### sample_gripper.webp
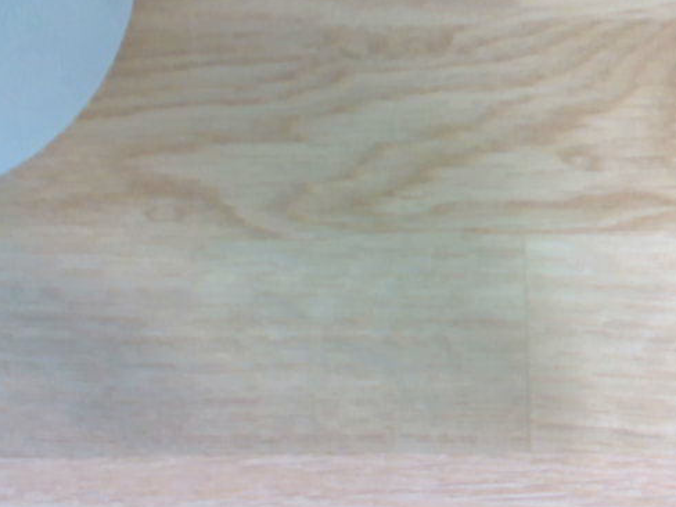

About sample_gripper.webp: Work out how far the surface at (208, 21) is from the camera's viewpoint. ~0.16 m.
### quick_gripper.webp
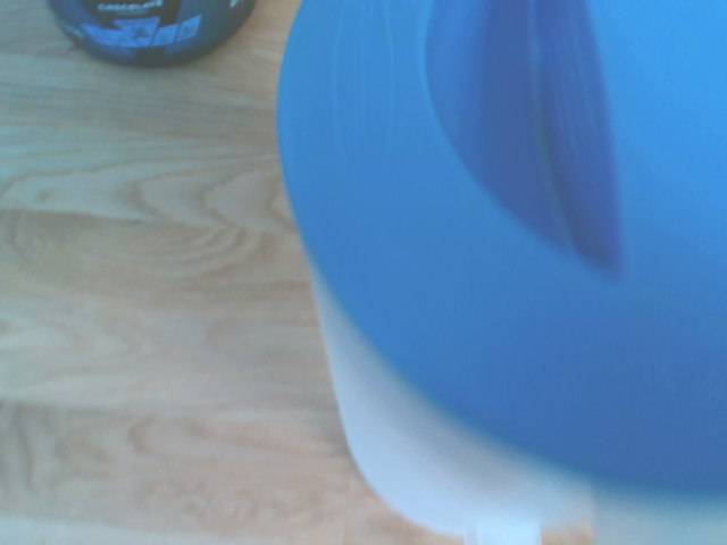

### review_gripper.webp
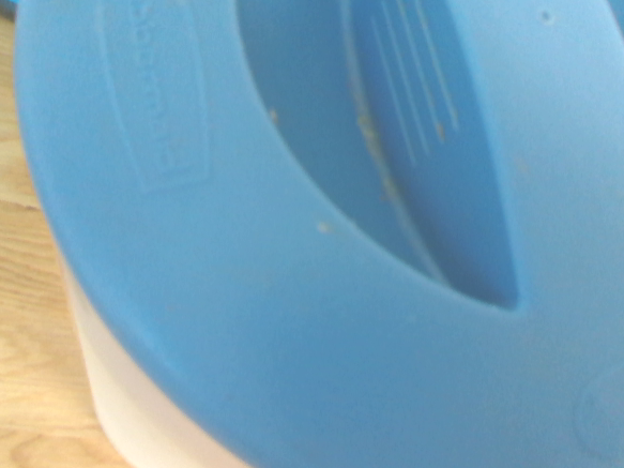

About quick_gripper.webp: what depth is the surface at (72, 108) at ~0.41 m.
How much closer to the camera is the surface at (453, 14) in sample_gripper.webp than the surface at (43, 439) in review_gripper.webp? 0.13 m.
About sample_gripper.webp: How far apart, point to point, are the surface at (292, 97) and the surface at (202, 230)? ~0.03 m.
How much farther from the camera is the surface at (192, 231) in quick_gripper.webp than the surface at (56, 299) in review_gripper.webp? 0.07 m.
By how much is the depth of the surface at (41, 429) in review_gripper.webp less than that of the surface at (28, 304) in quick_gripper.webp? 0.07 m.
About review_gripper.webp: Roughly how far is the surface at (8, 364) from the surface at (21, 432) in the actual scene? ~0.03 m.
